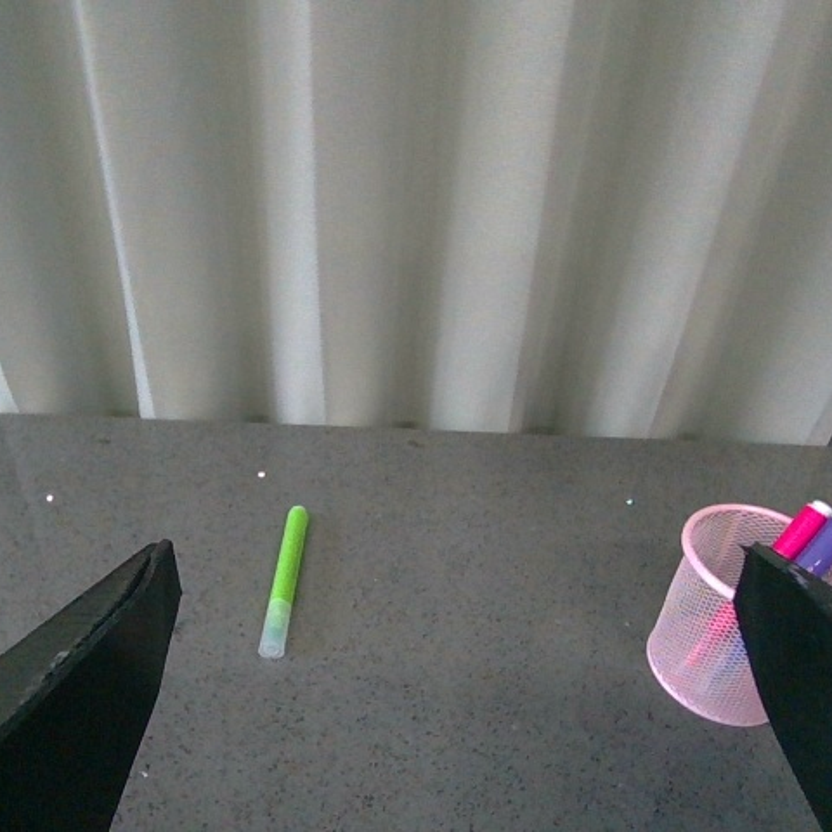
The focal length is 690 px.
Input: From the fingertips, how far forward (along the gripper axis) is the green marker? [cm] Tell me briefly.
Output: Something like 23.4 cm.
Input: Relative to my fingertips, how far to the side is the green marker? [cm] Tell me briefly.
Output: Close to 8.0 cm left.
